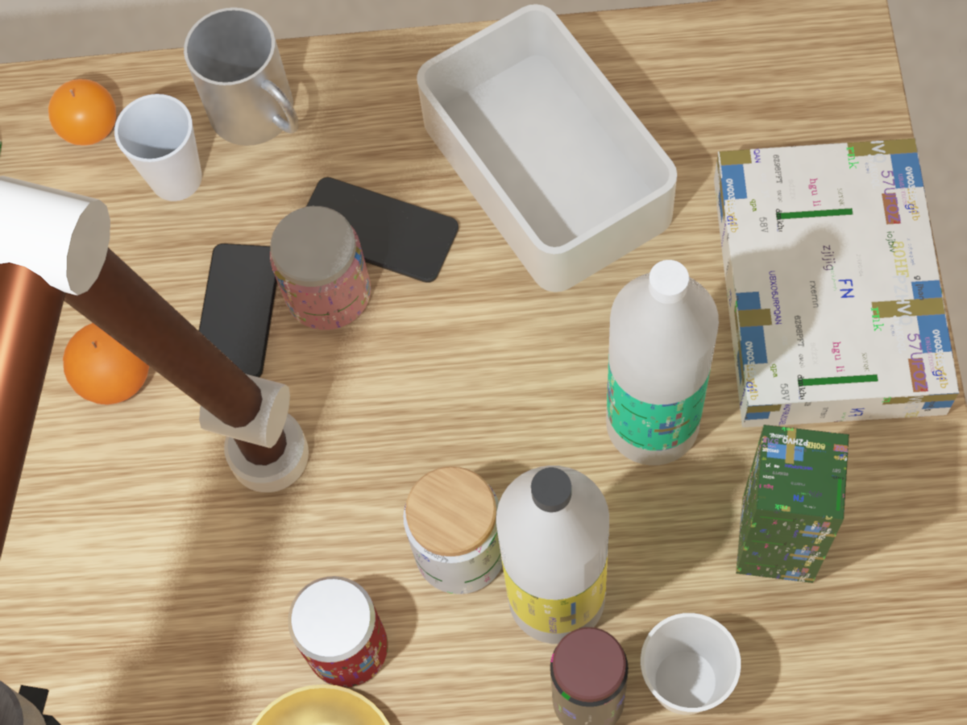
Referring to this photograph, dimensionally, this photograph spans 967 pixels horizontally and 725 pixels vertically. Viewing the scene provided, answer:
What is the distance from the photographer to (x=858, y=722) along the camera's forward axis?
1.440m

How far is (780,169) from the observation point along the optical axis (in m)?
1.591

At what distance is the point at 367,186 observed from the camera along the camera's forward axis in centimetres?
167.4

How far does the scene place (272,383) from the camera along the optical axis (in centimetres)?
144.0

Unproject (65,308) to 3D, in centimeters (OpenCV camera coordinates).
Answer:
(-41.4, -5.3, 163.8)

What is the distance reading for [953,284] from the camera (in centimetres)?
228.7

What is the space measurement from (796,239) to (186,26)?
1.284m

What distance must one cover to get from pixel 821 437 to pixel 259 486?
521 mm

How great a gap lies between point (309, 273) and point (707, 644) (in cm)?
49.0

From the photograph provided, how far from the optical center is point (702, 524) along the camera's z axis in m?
1.517

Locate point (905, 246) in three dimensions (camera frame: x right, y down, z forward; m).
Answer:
(0.396, -0.109, 1.552)

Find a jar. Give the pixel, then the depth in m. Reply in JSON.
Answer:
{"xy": [454, 529], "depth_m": 1.394}

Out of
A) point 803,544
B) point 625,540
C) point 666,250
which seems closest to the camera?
point 803,544

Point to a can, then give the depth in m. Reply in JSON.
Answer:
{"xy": [338, 631], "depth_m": 1.384}

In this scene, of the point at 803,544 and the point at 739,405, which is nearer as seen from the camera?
the point at 803,544

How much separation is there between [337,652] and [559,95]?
64.1 centimetres

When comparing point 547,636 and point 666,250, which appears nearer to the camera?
point 547,636

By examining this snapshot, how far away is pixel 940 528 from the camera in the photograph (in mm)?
1503

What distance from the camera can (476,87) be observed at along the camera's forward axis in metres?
1.709
